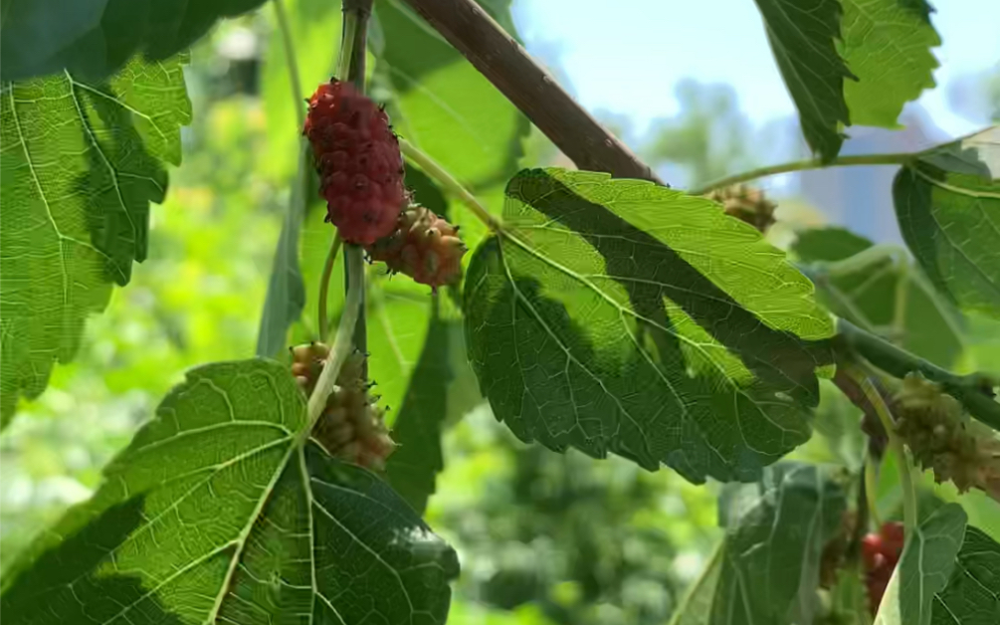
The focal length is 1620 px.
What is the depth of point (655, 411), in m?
0.232
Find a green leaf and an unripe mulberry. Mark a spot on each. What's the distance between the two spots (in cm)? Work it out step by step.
Green leaf: at (641, 328), depth ≈ 23.2 cm
Unripe mulberry: at (355, 161), depth ≈ 22.9 cm
Gap across the image ≈ 4.7 cm
Depth gap = 23.2 - 22.9 = 0.3 cm
Distance = √(gap across the image² + depth gap²) = √(4.7² + 0.3²) = 4.7 cm
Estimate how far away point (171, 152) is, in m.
0.230
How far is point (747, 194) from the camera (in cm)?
31.9
